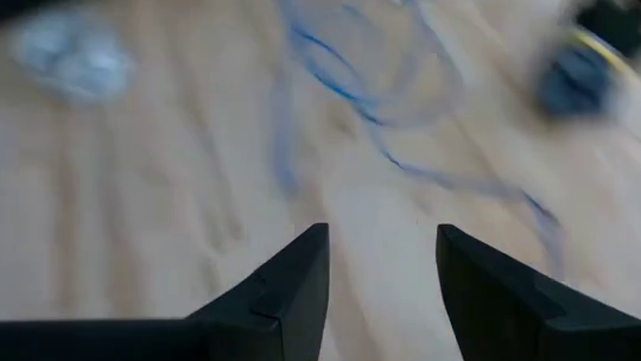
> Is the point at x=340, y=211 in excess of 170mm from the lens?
yep
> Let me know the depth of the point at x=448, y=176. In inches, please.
about 13.0in
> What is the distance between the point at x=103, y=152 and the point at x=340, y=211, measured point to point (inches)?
about 10.1in
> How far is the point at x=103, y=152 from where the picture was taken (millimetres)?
about 408mm
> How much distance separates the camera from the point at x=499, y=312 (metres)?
about 0.068m
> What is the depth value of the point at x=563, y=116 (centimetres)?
about 32.3cm
